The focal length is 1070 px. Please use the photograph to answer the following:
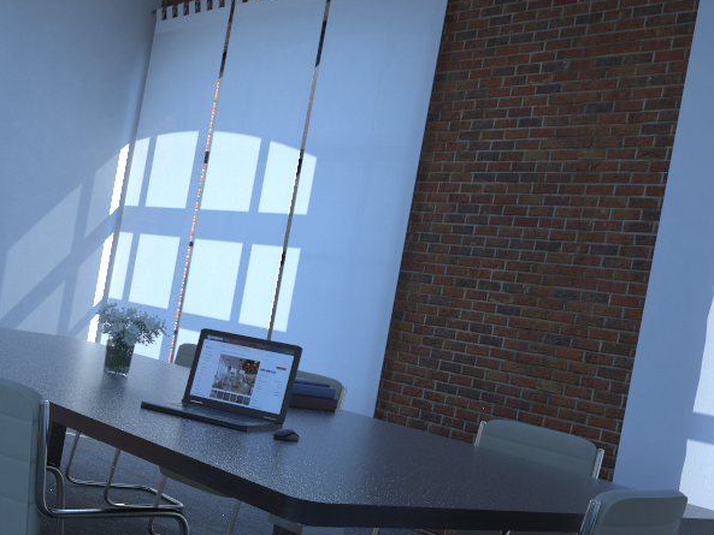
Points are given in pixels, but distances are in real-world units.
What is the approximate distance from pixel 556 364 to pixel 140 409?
3285mm

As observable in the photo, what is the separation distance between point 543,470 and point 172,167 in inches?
244

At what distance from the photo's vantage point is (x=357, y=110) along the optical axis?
24.9 ft

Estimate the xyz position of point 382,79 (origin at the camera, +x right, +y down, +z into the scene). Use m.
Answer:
(0.17, -1.28, 7.44)

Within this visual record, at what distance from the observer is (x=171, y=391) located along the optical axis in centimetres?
414

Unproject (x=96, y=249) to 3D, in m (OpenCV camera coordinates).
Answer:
(-2.41, -0.17, 9.77)

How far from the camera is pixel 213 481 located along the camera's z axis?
241 centimetres

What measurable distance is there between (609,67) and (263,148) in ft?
10.00

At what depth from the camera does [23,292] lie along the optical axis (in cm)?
931

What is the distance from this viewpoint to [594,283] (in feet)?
19.6

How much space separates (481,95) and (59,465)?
3.51 metres

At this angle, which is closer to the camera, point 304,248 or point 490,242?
point 490,242

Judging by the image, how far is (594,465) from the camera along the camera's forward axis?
13.2 feet

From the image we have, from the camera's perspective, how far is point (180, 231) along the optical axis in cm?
903

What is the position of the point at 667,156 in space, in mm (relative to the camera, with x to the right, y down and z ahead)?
(1613, -573, 5787)

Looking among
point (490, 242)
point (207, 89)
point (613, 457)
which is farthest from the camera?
point (207, 89)

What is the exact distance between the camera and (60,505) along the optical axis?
306 cm

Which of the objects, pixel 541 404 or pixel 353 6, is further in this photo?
pixel 353 6

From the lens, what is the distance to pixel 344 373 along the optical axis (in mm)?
7210

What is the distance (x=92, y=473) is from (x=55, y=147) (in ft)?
12.8

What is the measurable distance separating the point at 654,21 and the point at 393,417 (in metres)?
2.82

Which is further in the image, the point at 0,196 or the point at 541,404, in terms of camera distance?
the point at 0,196

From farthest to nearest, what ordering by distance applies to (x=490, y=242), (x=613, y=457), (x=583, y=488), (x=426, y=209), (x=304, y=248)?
1. (x=304, y=248)
2. (x=426, y=209)
3. (x=490, y=242)
4. (x=613, y=457)
5. (x=583, y=488)
